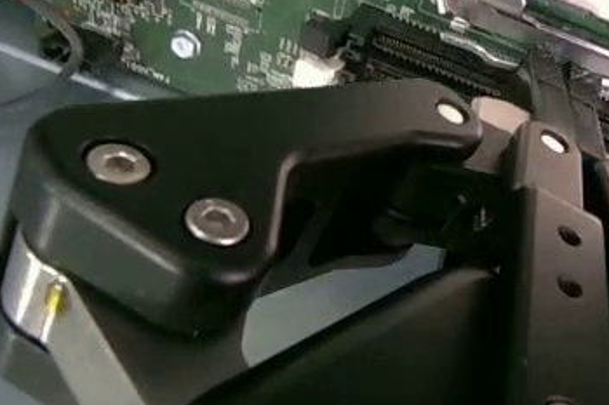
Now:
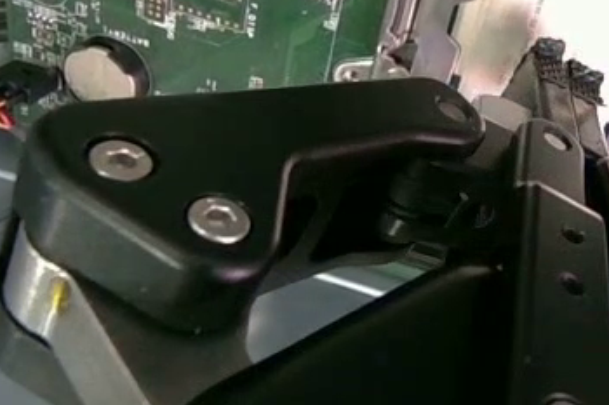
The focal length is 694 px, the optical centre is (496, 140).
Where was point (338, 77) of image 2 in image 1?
out of view
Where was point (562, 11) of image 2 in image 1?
out of view
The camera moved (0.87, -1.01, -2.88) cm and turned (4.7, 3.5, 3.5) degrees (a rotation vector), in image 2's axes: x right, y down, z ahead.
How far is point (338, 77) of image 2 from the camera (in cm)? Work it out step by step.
Same point in image 1: out of view, so can't triangulate
Estimated depth ≈ 18.5 cm
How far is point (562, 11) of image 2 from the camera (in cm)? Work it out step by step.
Same point in image 1: out of view, so can't triangulate
Estimated depth ≈ 16.1 cm
